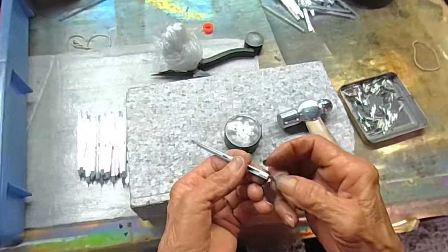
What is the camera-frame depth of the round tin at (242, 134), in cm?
31.3
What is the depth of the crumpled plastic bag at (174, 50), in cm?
42.8
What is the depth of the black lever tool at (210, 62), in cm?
45.4
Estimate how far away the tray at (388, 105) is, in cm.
43.5
